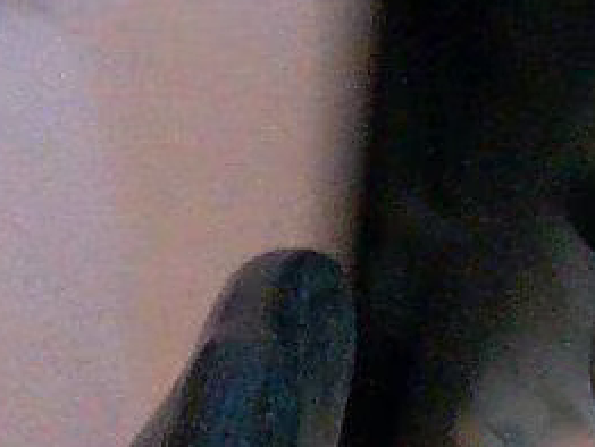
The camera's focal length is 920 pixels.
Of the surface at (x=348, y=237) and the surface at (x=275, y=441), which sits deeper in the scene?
surface at (x=348, y=237)

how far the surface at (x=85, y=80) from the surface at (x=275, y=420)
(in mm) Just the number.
296

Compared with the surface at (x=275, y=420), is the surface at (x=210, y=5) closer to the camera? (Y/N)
N

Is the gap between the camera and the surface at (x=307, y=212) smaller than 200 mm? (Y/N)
N

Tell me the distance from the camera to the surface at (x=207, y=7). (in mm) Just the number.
314

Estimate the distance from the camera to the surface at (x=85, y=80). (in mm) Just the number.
348

